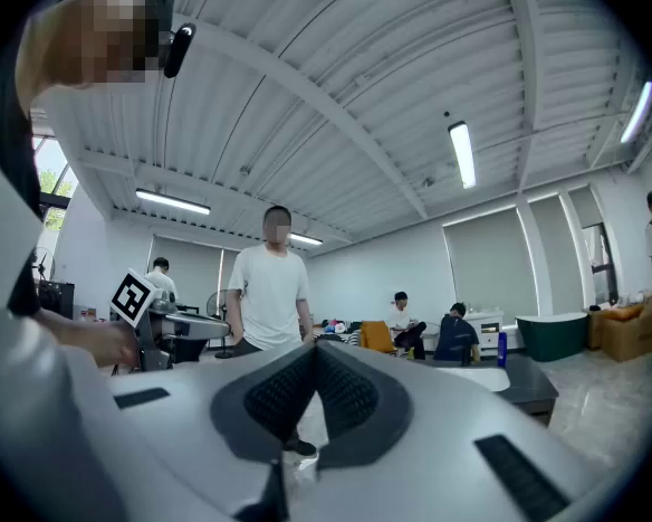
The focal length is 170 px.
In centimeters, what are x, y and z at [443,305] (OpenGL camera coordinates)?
(237.7, -90.7, -297.3)

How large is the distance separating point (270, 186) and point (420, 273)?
3408 millimetres

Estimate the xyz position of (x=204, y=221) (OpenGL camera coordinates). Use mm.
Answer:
(-2843, 912, -3373)

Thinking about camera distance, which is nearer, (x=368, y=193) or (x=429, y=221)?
(x=368, y=193)

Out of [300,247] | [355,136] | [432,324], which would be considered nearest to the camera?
[355,136]

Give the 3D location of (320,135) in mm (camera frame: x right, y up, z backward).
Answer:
(-48, 1410, -1632)

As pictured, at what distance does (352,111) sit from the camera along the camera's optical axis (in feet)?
4.390

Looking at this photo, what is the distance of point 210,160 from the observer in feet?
5.784

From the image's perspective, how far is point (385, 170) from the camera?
193.3cm

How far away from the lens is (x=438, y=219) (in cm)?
328.2

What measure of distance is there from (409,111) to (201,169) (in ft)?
8.920

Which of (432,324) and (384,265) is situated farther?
(384,265)

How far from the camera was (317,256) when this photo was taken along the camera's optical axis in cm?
562.3

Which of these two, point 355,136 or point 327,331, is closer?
point 355,136

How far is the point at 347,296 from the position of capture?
14.987 ft

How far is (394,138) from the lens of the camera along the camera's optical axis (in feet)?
5.400

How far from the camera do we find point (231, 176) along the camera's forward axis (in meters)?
2.120

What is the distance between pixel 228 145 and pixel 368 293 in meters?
4.061

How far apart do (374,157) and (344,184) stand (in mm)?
860

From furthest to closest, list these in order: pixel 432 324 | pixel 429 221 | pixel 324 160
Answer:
pixel 429 221 → pixel 432 324 → pixel 324 160

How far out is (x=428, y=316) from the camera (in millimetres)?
3134

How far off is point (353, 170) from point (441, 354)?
2.733 meters

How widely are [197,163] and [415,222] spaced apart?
4098 millimetres
